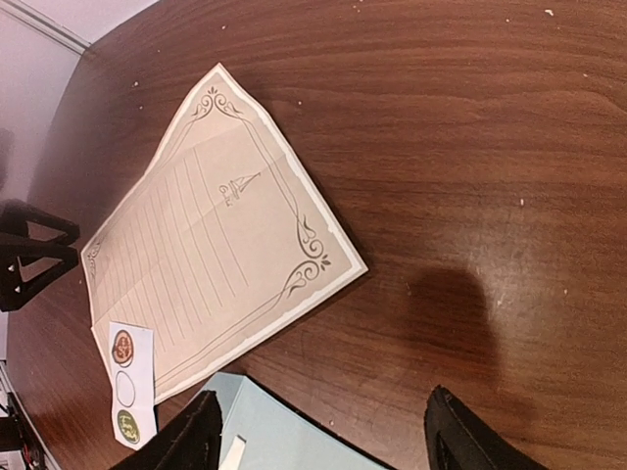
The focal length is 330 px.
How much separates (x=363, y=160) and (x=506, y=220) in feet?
0.271

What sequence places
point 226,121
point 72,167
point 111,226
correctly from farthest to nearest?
point 72,167, point 111,226, point 226,121

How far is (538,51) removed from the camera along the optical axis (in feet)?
0.478

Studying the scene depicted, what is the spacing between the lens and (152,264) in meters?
0.240

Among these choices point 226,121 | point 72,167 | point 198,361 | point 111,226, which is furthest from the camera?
point 72,167

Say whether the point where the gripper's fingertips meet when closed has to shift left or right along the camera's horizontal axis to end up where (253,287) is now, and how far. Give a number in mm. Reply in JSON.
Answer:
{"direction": "left", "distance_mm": 39}

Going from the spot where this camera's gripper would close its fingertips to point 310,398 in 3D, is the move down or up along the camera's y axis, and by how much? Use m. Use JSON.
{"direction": "down", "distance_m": 0.035}

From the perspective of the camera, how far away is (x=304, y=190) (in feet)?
0.615

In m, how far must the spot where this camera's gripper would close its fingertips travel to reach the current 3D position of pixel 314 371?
0.078

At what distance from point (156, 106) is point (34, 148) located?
486mm

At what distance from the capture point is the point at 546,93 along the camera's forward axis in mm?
141

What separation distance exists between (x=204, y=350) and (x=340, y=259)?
0.363 ft

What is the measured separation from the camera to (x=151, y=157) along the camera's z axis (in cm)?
27.3

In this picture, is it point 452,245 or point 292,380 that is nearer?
point 452,245

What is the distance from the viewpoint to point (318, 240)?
176mm

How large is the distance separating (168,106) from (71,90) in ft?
1.356

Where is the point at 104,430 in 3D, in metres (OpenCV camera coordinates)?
(-0.211, 0.195, 0.240)

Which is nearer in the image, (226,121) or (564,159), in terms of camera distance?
(564,159)

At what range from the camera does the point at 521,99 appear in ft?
0.483

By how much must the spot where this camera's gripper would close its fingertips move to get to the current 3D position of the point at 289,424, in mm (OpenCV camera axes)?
(-18, 53, 73)

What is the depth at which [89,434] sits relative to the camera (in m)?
0.251

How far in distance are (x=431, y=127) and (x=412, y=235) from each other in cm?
6.0

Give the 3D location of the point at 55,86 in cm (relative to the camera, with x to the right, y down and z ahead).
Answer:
(-58.0, -32.3, 52.3)

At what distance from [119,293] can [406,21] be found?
12.32 inches

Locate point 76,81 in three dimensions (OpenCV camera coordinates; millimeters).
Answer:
(-457, -286, 469)

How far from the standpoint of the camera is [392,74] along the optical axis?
0.604 ft
